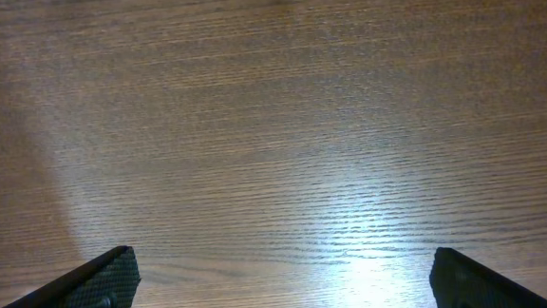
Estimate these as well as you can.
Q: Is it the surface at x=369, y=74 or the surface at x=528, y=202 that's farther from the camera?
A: The surface at x=528, y=202.
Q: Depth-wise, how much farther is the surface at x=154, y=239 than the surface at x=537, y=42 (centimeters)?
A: 4.4 cm.
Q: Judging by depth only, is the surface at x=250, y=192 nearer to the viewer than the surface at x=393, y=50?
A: No.
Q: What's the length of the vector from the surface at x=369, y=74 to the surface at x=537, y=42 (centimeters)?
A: 9.5 cm.
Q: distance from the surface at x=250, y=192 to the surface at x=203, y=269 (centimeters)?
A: 7.0 cm.
